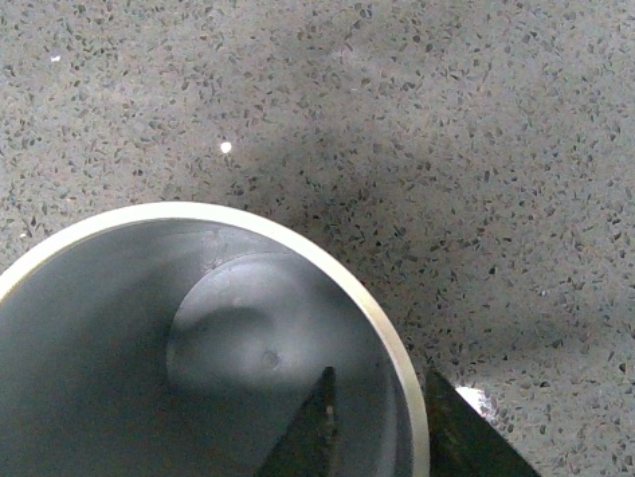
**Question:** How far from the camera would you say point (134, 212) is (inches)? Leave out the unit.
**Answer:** 3.4

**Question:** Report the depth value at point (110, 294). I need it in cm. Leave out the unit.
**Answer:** 12.1

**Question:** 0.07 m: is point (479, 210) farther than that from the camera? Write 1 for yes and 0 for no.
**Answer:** 1

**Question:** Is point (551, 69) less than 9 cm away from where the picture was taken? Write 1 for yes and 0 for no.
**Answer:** 0

